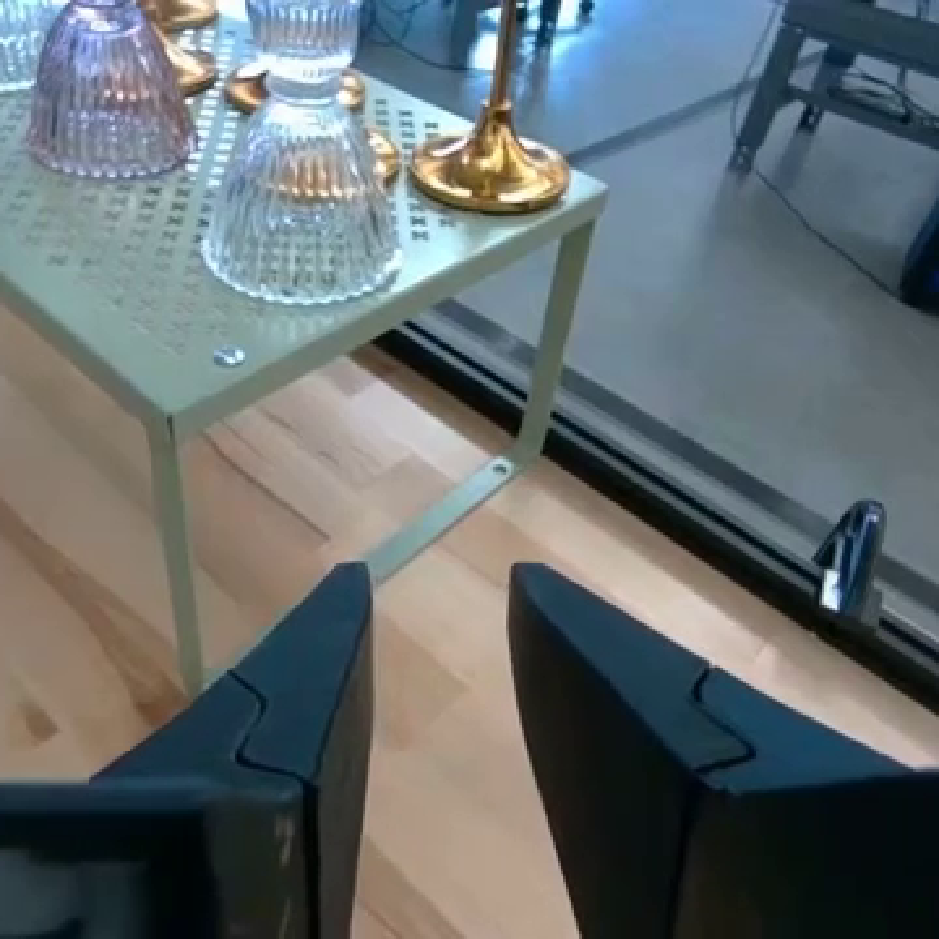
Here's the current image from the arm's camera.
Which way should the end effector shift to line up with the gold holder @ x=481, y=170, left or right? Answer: right
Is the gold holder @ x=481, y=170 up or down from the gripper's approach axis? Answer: up
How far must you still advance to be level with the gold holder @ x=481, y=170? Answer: 25.5 cm
